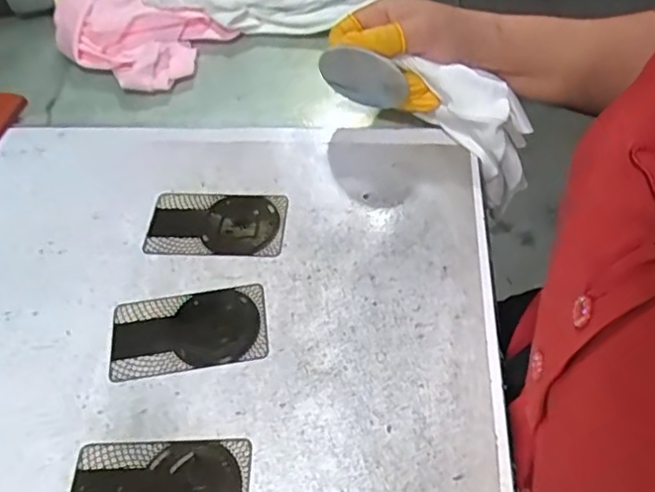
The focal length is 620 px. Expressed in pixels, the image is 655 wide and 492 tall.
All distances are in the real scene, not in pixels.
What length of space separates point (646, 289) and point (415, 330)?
16.1 centimetres

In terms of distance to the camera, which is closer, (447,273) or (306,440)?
(306,440)

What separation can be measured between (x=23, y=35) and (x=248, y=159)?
27.8cm

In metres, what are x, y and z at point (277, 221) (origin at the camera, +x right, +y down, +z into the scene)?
(-0.031, -0.016, 0.395)

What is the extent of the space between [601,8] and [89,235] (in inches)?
72.38

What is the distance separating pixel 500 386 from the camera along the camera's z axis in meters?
0.317

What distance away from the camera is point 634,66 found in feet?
1.390

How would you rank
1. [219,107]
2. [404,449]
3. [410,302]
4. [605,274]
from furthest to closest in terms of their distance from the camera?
[219,107] → [410,302] → [404,449] → [605,274]

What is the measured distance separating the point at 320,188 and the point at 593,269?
0.216m

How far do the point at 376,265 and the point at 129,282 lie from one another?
14.9 cm

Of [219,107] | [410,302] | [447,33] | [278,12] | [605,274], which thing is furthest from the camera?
[278,12]

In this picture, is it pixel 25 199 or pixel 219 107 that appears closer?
pixel 25 199

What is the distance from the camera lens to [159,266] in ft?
1.253

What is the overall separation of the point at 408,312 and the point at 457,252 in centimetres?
5.2

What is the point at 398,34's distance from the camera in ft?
1.283

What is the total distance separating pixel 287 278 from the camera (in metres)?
0.369

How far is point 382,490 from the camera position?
0.292m

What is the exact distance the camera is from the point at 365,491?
11.53 inches

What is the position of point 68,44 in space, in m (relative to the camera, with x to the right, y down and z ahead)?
(-0.213, -0.167, 0.519)

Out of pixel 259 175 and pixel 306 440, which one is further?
pixel 259 175

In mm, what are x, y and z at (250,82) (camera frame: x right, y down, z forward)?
(-61, -130, 492)

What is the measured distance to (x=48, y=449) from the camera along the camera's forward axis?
0.320 metres

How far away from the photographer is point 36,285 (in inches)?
14.98
